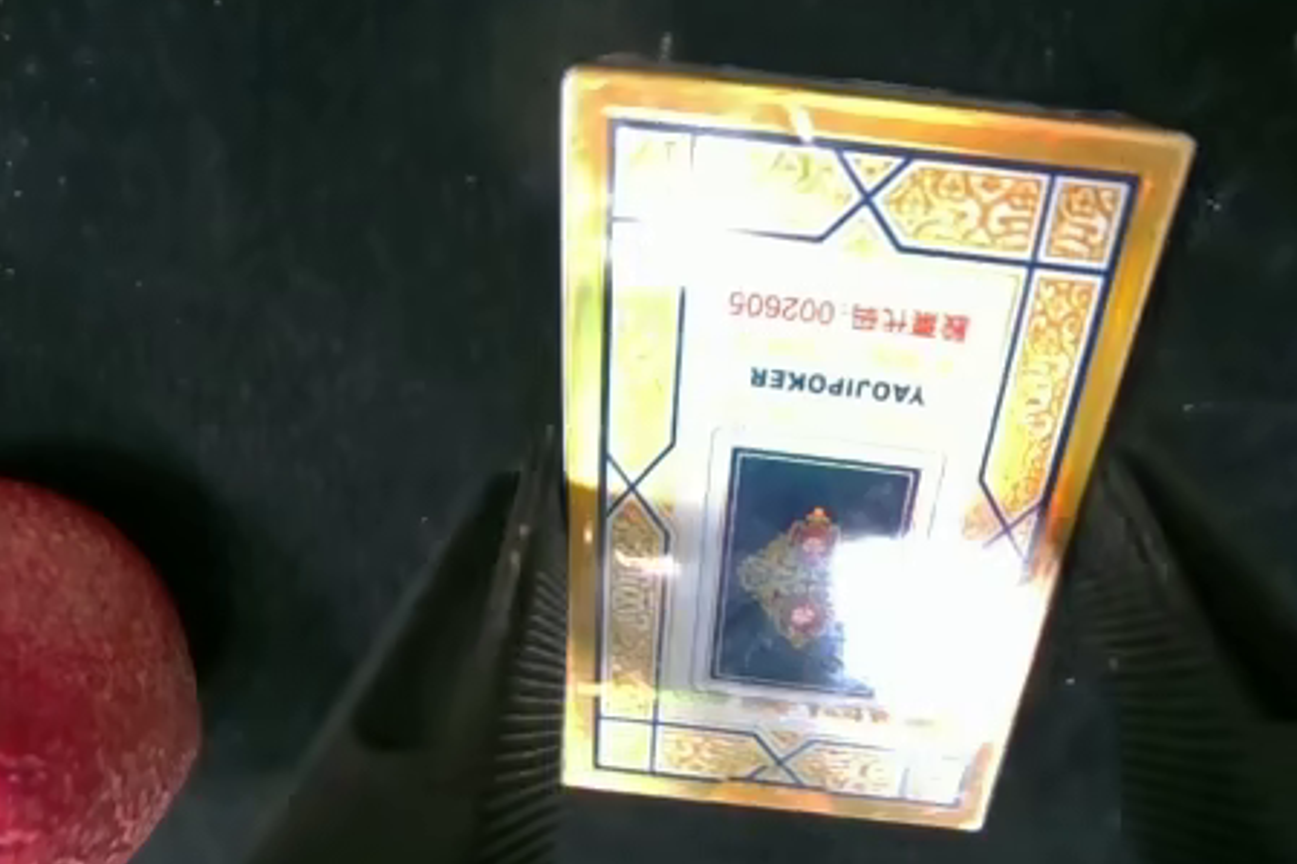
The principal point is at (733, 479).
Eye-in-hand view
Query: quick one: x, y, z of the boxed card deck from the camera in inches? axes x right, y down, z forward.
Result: (0.4, -0.2, 4.2)
